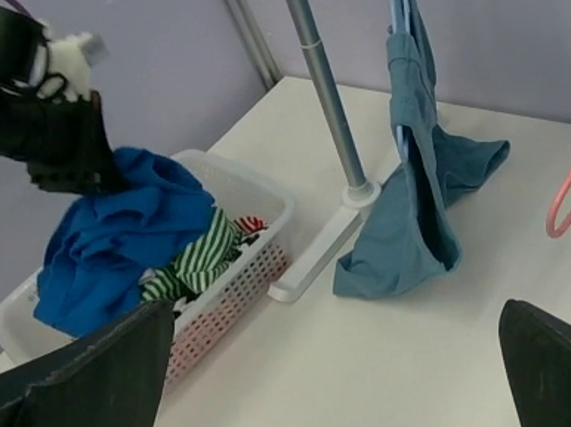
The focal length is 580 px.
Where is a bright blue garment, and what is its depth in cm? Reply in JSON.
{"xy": [114, 237], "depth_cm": 61.0}
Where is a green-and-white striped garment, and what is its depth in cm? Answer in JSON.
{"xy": [209, 256], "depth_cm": 65.3}
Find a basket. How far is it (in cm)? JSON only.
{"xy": [241, 192], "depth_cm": 77.0}
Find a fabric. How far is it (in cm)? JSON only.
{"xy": [419, 248], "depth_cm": 51.8}
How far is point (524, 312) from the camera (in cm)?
13.3
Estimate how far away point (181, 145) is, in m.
1.02
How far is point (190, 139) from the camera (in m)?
1.03
